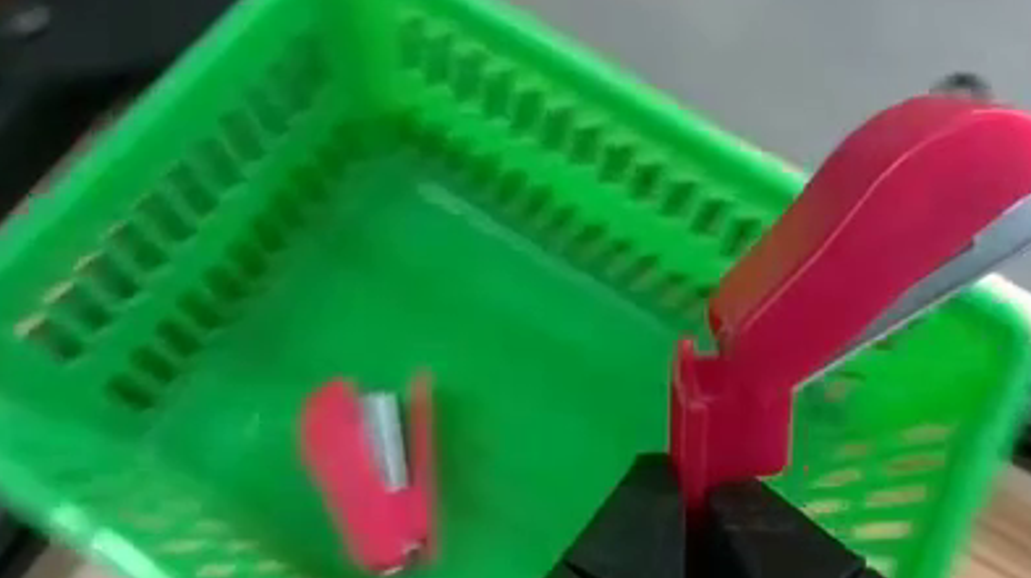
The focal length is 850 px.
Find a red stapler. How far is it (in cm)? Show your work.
Pixel: (883, 221)
Edge pixels: (670, 430), (1027, 115)
Span in the image = √((1027 − 670)² + (430 − 115)²) = 476 px
Real span ≈ 4.7 cm
Distance from the camera = focal length × real span / span in the image = 850 × 4.7 / 476 = 8.4 cm
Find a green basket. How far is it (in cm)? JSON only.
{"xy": [150, 328], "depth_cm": 16.1}
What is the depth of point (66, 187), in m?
0.133
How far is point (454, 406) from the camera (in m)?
0.183
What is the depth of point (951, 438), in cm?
14.7
